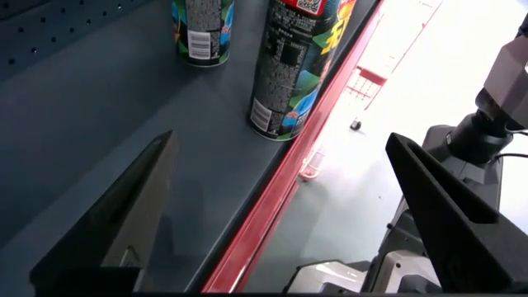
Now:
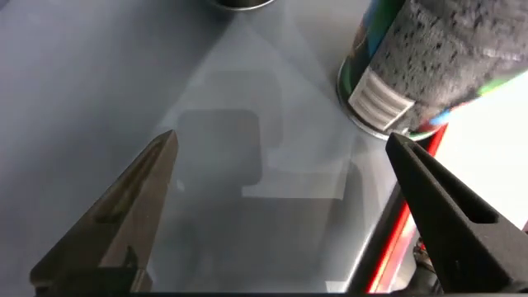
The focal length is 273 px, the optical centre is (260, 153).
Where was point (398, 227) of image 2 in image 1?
[271, 178]
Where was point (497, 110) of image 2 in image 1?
[323, 135]
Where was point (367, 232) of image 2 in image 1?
[255, 178]
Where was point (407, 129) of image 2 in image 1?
[274, 129]
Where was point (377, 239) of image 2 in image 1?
[260, 182]
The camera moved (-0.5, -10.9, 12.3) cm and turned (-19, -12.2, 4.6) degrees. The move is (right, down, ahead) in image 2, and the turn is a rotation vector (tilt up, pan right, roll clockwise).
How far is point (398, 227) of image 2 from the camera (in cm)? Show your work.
Match in image 1: (271, 178)
Lens distortion: small
Corrected for the turn = (271, 178) rotated by (19, 12.2, -4.6) degrees = (331, 82)
Parallax in y = 82 - 227 = -145 px
Pixels from centre = 82 - 153 = -71 px
Depth = (focal length × move down - pixels from centre × move ahead) / parallax = (273 × (-10.9) - (-71) × 12.3) / (-145) = (-2975.7 - (-873.3)) / (-145) = -2102.4 / (-145) = 14.5 cm
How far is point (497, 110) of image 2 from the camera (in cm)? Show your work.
Match in image 1: (323, 135)
Lens distortion: small
Corrected for the turn = (323, 135) rotated by (19, 12.2, -4.6) degrees = (392, 24)
Parallax in x = 392 - 497 = -105 px
Pixels from centre = 392 - 260 = 132 px
Depth = (focal length × move right - pixels from centre × move ahead) / parallax = (273 × (-0.5) - 132 × 12.3) / (-105) = (-136.5 - 1623.6) / (-105) = -1760.1 / (-105) = 16.8 cm
